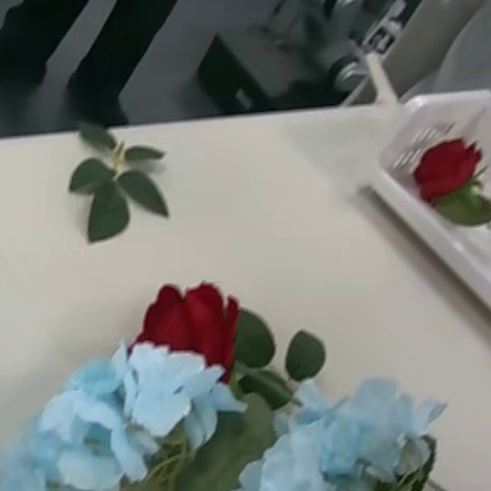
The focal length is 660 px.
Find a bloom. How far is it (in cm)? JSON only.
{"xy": [448, 166], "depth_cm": 82.2}
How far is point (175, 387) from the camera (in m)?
0.38
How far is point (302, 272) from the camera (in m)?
0.65
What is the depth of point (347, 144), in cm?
88.2
